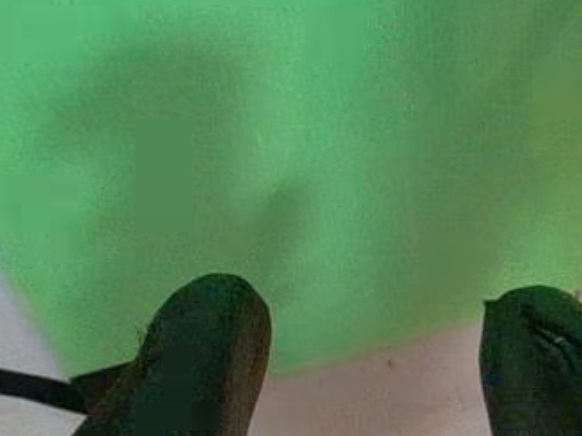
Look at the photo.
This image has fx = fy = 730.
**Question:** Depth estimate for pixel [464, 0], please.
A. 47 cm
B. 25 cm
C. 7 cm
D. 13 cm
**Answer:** B. 25 cm

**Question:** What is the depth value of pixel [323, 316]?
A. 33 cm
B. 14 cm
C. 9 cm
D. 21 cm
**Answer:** A. 33 cm

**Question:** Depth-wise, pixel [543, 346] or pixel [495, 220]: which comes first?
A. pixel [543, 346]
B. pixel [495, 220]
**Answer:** A. pixel [543, 346]

